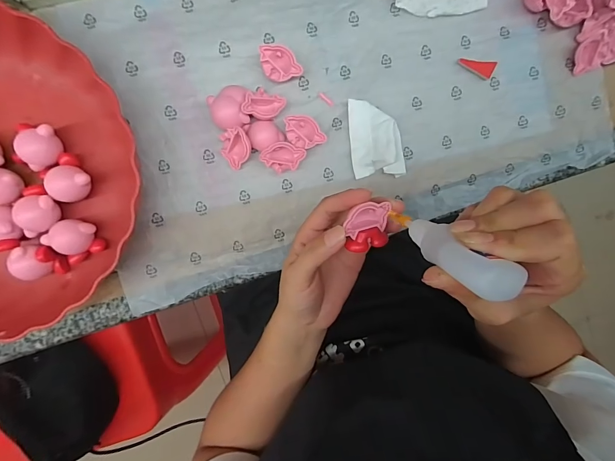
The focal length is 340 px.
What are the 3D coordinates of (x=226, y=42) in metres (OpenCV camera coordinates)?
(-0.067, -0.161, 0.304)

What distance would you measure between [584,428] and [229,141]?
1.135 ft

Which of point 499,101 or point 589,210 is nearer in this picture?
point 499,101

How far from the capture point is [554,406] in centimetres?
25.1

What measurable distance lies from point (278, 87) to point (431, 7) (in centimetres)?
15.3

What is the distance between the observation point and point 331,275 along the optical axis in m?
0.285

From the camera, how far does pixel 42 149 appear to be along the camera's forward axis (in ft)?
0.962

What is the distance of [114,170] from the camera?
31.1 cm

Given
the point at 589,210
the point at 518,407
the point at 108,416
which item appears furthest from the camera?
the point at 589,210

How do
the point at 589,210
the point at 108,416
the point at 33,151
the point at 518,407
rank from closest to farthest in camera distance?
the point at 518,407 < the point at 33,151 < the point at 108,416 < the point at 589,210

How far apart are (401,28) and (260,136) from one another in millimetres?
158

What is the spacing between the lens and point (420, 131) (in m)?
0.309

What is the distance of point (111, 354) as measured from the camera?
602 millimetres

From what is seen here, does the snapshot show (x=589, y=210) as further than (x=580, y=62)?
Yes

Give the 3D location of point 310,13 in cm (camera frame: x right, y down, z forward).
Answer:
(0.4, -18.9, 30.1)

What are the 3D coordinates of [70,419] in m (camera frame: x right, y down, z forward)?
(-0.353, 0.285, 0.563)

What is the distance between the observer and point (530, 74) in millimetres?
301

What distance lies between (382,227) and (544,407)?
178 millimetres

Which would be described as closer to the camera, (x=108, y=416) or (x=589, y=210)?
(x=108, y=416)

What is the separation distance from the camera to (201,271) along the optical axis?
1.061 feet

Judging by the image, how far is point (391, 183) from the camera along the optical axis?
1.028ft

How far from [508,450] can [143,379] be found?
23.19 inches

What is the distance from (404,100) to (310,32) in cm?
10.1
